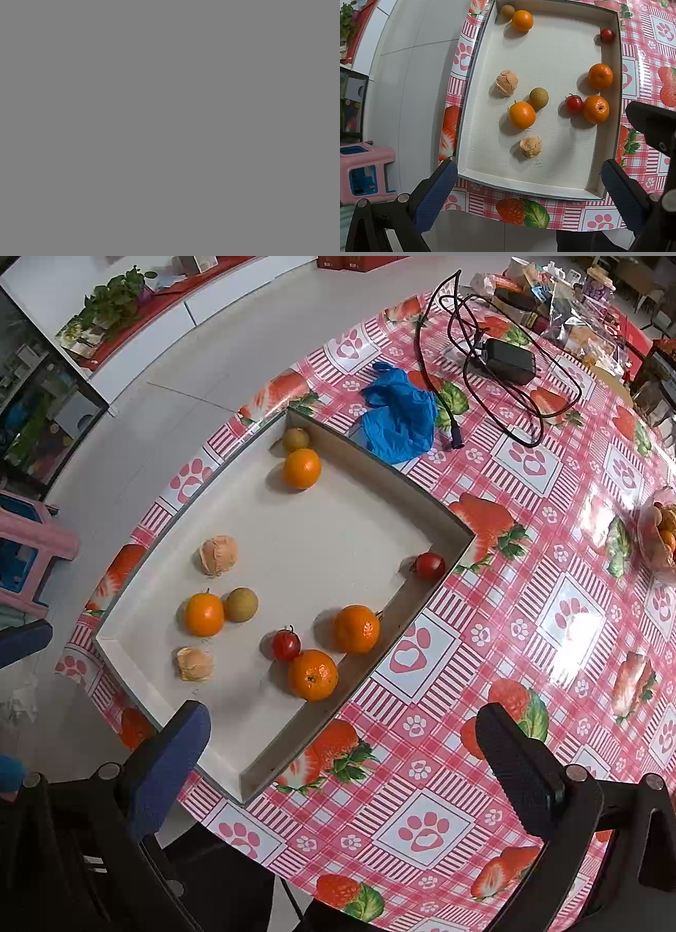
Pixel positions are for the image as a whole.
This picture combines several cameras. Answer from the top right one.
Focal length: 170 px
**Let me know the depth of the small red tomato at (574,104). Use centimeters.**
22.1

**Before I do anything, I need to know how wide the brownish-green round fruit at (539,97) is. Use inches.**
1.1

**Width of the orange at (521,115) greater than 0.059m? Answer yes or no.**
No

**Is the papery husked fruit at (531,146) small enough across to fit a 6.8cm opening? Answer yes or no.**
Yes

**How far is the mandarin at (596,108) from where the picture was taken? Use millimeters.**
207

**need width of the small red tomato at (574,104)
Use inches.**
1.0

